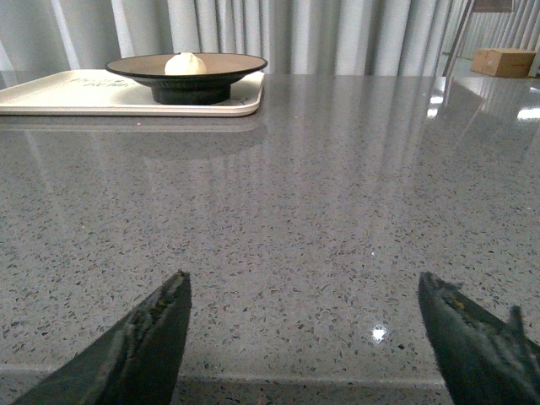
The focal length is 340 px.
Please say if the plate at (x=205, y=89) is on the left or right of the tool.
Answer:
Left
find the forward offset of the plate at (x=205, y=89) from the fingertips along the gripper's pointing direction
Roughly is fine.
Answer:
37 centimetres
